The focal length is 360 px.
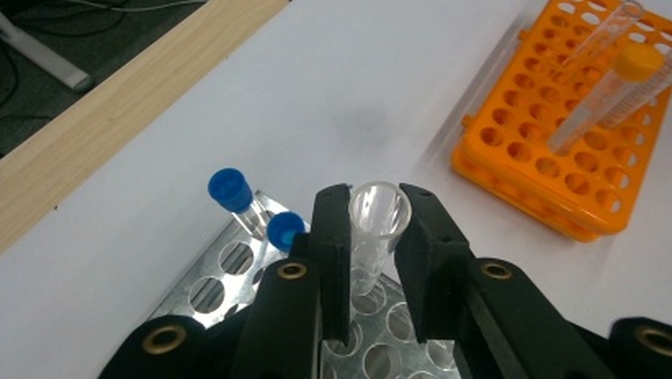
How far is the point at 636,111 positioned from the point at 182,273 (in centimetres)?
37.7

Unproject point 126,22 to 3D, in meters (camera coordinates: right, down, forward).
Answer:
(-0.770, -0.617, 1.307)

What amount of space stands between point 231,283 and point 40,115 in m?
1.324

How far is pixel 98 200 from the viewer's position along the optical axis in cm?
28.7

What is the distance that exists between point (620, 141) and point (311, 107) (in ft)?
0.824

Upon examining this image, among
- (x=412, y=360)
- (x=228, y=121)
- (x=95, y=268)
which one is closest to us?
(x=412, y=360)

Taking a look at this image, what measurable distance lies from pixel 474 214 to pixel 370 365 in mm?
165

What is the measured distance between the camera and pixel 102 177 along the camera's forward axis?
29.6 centimetres

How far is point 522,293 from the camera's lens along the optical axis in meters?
0.063

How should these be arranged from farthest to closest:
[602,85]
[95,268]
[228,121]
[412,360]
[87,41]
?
[87,41] → [228,121] → [95,268] → [602,85] → [412,360]

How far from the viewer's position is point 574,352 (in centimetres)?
5.0

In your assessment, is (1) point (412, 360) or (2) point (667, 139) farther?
(2) point (667, 139)

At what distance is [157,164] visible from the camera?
0.992 ft

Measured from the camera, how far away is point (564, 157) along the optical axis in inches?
10.09

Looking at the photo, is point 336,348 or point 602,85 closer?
point 336,348

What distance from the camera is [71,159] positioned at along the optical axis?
1.071 ft

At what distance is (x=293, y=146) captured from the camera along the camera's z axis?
0.313m

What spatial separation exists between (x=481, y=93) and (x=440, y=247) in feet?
1.022

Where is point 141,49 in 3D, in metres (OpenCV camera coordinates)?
(-0.683, -0.491, 1.248)

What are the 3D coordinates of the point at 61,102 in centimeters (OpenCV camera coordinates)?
(-89.0, -28.3, 115.2)

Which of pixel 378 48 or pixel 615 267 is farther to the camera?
pixel 378 48

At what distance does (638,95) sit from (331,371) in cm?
26.7

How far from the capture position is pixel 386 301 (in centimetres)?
18.7
